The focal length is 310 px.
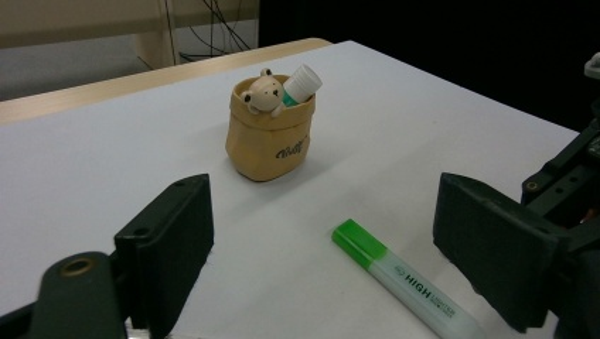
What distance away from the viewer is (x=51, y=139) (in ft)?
1.02

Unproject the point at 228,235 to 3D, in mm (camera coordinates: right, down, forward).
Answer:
(-57, 53, 247)

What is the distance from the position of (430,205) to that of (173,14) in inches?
67.44

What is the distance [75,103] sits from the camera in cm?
40.0

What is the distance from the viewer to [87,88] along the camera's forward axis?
1.419ft

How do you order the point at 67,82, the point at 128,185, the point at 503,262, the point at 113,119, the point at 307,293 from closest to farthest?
the point at 503,262 → the point at 307,293 → the point at 128,185 → the point at 113,119 → the point at 67,82

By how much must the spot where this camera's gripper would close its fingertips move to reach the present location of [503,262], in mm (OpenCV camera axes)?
(38, 14, -42)

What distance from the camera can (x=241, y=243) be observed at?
243mm

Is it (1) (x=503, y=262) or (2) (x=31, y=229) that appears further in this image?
(2) (x=31, y=229)

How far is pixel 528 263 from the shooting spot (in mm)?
65

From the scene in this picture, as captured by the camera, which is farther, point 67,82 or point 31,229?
point 67,82

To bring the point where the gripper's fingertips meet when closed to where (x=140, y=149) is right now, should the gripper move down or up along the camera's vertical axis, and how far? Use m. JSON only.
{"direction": "up", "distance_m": 0.029}

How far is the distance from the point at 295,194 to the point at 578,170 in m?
0.20

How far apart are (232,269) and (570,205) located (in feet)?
0.72

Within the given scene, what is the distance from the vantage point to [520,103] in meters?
0.80

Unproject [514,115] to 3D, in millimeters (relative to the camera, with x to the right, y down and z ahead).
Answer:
(327, -84, 465)

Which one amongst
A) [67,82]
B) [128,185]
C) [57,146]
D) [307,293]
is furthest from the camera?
[67,82]

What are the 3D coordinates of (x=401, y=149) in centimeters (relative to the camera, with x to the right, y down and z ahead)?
(12.1, -2.5, 36.8)

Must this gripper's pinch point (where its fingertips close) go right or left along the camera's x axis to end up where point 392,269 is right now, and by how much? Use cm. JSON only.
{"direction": "right", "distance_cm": 5.8}

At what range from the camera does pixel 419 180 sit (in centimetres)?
32.7

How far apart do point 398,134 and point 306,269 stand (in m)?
0.23

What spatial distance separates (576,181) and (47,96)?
1.823 feet

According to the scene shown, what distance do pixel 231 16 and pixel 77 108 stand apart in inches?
64.20

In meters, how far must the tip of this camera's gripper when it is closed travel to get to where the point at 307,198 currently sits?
0.18

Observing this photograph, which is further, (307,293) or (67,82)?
(67,82)

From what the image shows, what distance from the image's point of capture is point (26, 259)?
21.2 centimetres

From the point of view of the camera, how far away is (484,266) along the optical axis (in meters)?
0.08
